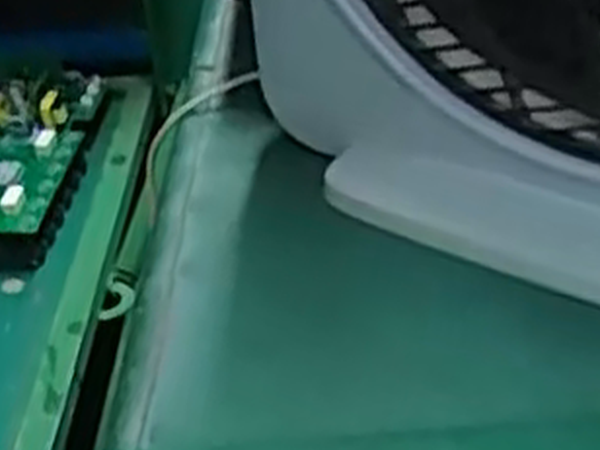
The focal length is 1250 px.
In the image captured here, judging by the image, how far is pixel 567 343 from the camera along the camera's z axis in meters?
0.514

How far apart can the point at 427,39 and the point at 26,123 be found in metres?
0.388

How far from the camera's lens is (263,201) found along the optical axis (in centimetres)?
61.8

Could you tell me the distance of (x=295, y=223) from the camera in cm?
59.7

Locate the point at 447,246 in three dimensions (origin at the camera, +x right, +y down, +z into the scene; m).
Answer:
(0.066, 0.010, 0.563)

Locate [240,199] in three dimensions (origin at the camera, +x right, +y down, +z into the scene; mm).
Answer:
(-30, -13, 624)

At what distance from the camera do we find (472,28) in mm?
556

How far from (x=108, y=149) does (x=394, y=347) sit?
16.56 inches

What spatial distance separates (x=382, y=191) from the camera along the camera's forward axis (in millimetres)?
581

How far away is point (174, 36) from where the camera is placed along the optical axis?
94.7 centimetres

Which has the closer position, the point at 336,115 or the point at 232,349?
the point at 232,349

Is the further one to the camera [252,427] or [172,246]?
[172,246]

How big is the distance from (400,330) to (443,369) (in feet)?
0.095

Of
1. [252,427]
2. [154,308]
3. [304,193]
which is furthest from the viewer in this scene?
[304,193]

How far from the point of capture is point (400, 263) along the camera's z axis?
56.6cm

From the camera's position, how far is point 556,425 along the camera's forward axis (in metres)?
0.475

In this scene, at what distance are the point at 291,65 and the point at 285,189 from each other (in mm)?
62

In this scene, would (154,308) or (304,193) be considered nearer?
(154,308)

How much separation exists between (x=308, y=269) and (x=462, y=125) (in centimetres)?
9.6

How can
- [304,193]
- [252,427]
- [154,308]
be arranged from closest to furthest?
[252,427]
[154,308]
[304,193]

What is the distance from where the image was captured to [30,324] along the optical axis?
722mm

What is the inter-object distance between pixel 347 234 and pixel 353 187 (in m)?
0.025

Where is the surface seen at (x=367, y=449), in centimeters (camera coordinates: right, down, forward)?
(2.5, 8.3, 46.5)
